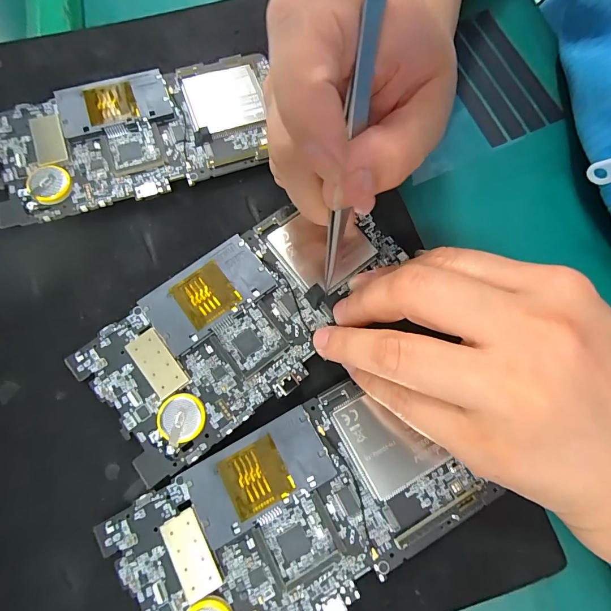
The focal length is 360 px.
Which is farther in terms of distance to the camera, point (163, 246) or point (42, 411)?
point (163, 246)

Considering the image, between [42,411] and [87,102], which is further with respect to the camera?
[87,102]

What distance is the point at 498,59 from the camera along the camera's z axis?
0.22 metres

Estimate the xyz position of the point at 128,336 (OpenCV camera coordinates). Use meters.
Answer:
(-0.081, 0.014, 0.163)

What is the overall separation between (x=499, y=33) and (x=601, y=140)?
11.1cm

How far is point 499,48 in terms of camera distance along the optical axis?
0.22m

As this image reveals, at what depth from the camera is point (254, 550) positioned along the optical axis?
14.2 cm

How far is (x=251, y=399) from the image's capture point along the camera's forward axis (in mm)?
160

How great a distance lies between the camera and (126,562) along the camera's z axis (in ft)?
0.46

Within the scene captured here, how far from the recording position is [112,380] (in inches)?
6.20

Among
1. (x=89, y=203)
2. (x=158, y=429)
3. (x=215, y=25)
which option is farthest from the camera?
(x=215, y=25)

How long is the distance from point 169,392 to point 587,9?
27.6 centimetres

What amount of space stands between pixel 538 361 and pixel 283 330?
0.333ft

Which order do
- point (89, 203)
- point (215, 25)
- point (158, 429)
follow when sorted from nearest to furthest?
point (158, 429) < point (89, 203) < point (215, 25)

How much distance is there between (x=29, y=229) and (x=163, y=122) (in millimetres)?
88

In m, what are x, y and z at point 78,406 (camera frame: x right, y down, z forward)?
(-0.101, 0.045, 0.158)

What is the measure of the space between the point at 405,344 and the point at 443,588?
4.32 inches

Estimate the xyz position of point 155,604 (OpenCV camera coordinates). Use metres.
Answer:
(-0.057, 0.114, 0.136)

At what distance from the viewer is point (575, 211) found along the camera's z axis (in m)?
0.19

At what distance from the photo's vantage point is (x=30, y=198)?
0.576 feet

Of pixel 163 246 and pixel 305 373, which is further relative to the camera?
pixel 163 246

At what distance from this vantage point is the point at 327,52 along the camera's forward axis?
3.54 inches

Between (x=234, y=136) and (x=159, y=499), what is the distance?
181mm
